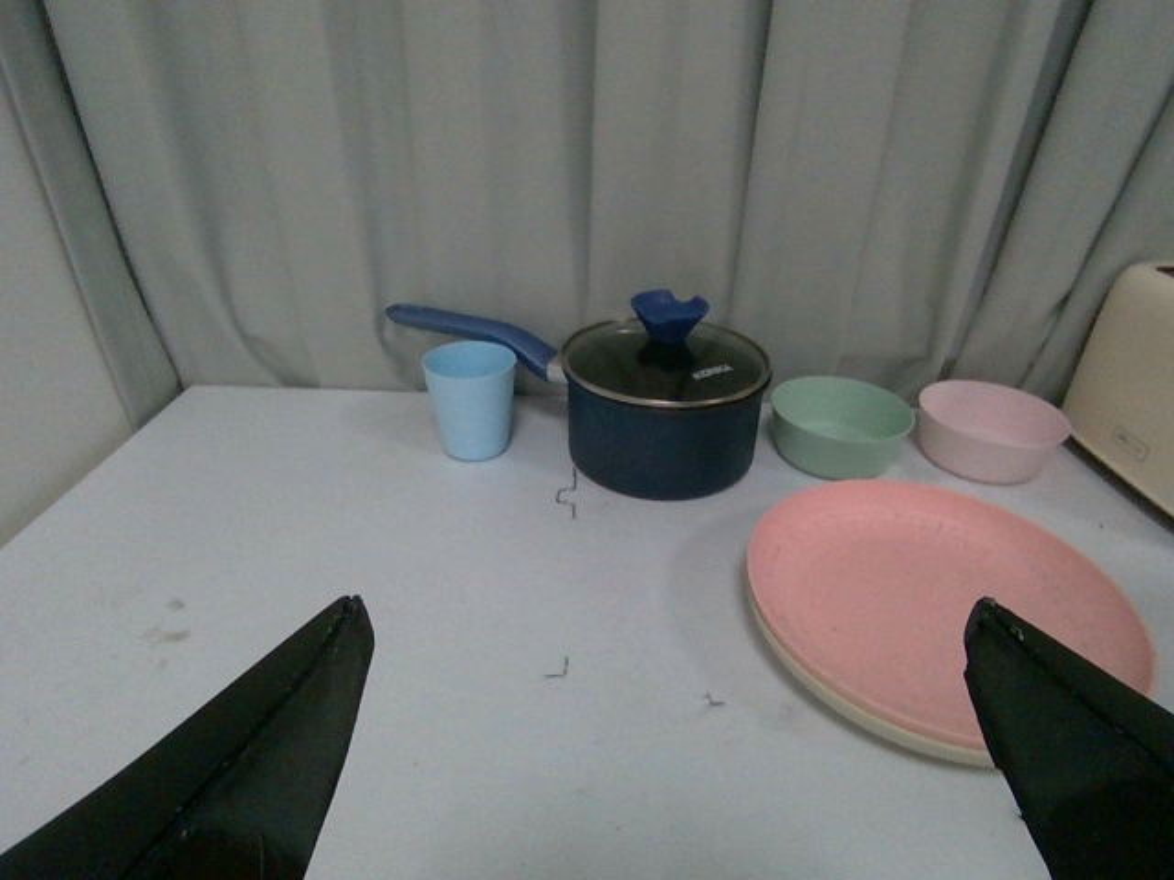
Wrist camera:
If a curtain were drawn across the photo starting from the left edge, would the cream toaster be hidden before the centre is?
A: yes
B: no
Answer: B
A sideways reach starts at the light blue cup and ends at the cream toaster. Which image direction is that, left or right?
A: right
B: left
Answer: A
